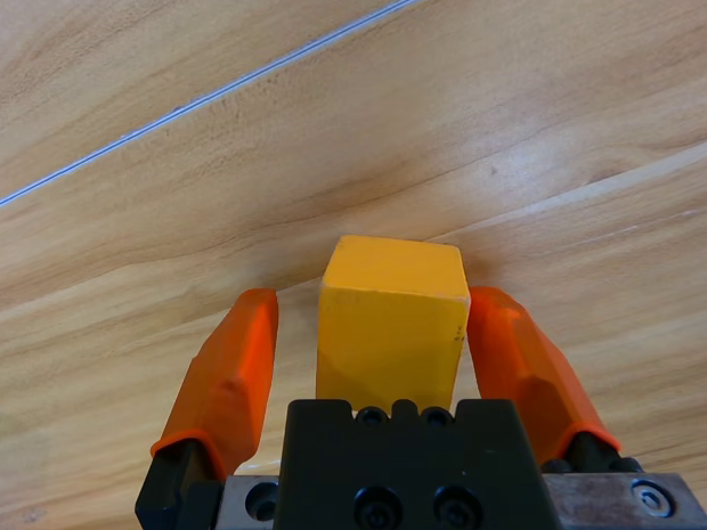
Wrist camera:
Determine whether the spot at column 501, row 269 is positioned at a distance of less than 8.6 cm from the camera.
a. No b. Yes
a. No

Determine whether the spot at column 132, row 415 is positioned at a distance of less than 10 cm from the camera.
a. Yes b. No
b. No

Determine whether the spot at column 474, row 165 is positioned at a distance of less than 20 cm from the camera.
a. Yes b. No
a. Yes

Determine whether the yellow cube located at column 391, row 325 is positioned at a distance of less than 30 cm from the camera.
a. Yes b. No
a. Yes

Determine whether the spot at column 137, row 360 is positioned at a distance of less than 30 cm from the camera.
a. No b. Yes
b. Yes

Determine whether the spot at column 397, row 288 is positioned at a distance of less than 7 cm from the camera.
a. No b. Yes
a. No

